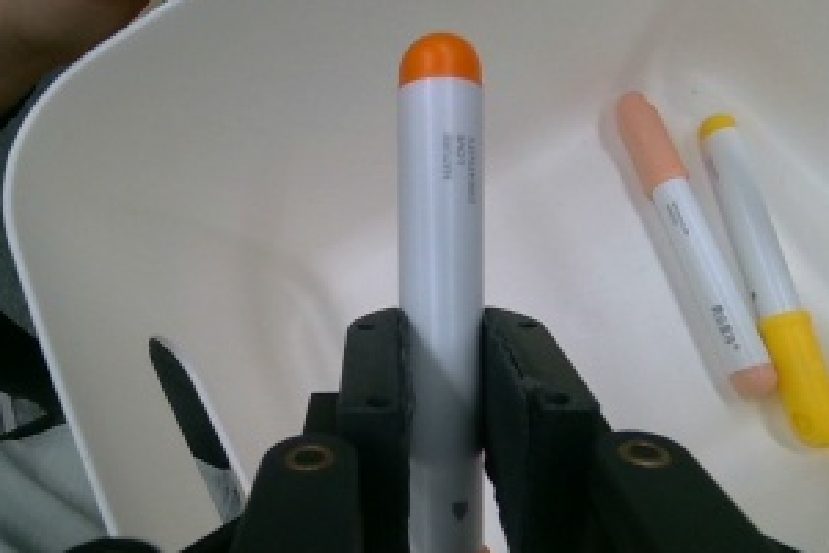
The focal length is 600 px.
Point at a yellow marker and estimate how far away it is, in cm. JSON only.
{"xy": [769, 298], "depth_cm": 22.3}
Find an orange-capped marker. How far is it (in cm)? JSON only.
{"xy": [442, 262], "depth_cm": 8.8}
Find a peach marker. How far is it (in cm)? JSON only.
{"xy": [692, 246], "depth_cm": 23.5}
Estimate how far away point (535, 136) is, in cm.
25.9
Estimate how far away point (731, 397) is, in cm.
22.7
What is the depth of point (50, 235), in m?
0.140
